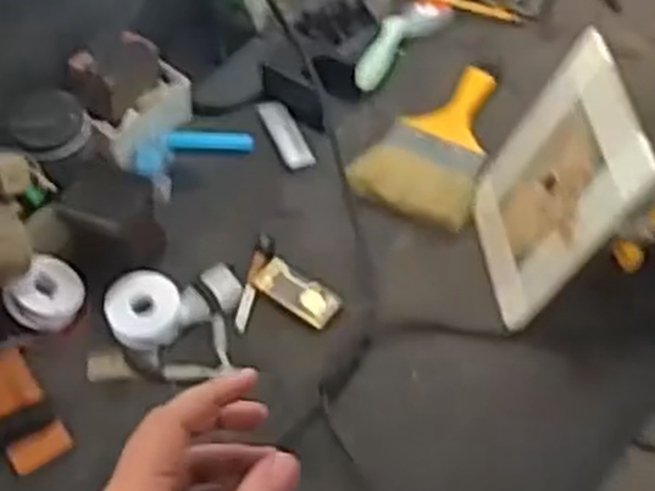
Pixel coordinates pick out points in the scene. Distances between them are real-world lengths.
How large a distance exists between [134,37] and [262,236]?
0.716ft

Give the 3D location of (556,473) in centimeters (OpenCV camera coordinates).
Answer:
(17.3, 17.2, 76.3)

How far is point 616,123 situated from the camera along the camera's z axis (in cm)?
72.4

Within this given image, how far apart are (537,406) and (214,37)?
18.33 inches

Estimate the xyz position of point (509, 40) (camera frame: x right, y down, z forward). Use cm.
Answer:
(19.1, -21.8, 103.7)

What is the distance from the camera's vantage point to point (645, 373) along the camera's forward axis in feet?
2.782

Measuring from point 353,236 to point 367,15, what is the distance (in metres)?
0.278

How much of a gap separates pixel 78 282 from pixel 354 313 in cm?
24.1

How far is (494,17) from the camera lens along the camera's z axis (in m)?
1.048

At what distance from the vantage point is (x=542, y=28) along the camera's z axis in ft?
3.430

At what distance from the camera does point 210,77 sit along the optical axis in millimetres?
968

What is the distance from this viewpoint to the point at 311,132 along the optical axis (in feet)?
3.093

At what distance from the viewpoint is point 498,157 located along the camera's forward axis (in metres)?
0.887

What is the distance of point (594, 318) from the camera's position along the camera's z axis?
2.793 feet

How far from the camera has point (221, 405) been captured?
443mm

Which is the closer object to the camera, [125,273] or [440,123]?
[125,273]

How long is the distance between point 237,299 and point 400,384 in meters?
0.157

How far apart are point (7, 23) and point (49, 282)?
0.225 metres

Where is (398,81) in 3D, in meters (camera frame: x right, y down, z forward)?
(0.072, -0.170, 1.000)

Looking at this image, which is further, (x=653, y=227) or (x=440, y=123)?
(x=440, y=123)
